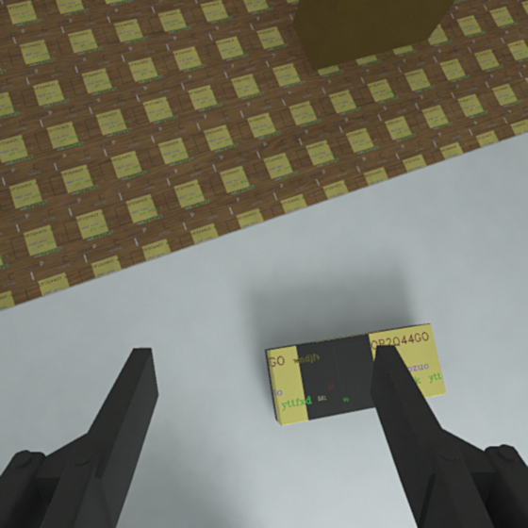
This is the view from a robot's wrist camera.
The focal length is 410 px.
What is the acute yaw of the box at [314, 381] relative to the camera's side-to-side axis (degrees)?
9 degrees

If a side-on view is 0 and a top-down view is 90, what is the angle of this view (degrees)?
76 degrees

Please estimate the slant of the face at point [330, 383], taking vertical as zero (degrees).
90 degrees

